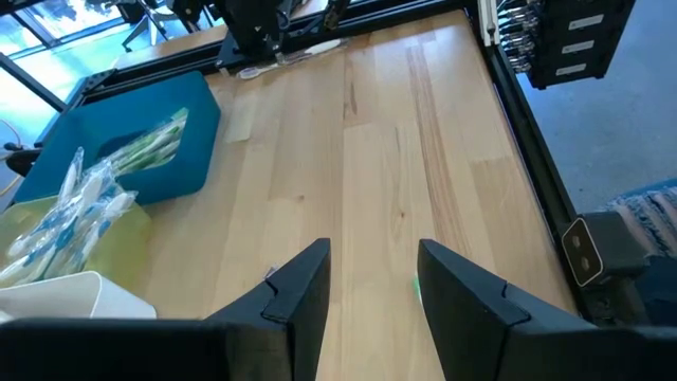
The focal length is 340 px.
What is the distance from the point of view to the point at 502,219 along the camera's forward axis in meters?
0.324

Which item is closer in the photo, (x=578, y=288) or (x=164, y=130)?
(x=578, y=288)

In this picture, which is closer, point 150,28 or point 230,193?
point 230,193

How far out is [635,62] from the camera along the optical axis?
1399 mm

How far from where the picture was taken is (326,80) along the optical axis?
521 millimetres

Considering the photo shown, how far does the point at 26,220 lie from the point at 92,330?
1.863ft

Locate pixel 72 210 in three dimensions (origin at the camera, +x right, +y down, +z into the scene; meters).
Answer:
(-0.298, 0.018, 0.375)

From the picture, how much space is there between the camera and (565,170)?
1.220 m

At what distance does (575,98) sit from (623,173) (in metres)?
0.385

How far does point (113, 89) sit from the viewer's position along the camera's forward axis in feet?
2.183

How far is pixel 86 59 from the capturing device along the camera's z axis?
10.218 feet

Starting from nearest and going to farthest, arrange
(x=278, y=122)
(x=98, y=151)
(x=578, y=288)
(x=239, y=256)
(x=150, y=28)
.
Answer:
1. (x=578, y=288)
2. (x=239, y=256)
3. (x=278, y=122)
4. (x=98, y=151)
5. (x=150, y=28)

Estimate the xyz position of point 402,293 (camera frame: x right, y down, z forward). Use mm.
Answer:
(55, 90, 309)

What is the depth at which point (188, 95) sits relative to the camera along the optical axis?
52.6cm

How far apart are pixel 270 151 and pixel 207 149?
3.73 inches

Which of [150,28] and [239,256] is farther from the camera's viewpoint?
[150,28]

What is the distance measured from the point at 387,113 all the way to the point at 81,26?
429.0 cm

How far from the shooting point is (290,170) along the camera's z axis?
1.424 ft

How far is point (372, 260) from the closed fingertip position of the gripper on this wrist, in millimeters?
231

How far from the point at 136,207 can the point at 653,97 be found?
5.651ft

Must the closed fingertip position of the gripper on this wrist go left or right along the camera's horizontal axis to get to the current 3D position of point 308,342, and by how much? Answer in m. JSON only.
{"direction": "left", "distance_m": 0.017}

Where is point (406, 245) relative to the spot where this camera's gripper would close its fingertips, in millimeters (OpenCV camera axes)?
(54, 31, 225)

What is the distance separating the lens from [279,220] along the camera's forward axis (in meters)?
0.395

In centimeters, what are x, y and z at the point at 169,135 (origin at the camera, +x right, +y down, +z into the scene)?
(-25.6, -8.7, 50.7)

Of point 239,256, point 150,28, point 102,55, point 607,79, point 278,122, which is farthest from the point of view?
point 102,55

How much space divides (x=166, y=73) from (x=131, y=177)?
0.315 m

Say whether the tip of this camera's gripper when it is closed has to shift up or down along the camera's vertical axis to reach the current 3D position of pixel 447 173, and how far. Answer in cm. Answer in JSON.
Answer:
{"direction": "up", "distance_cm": 4.2}
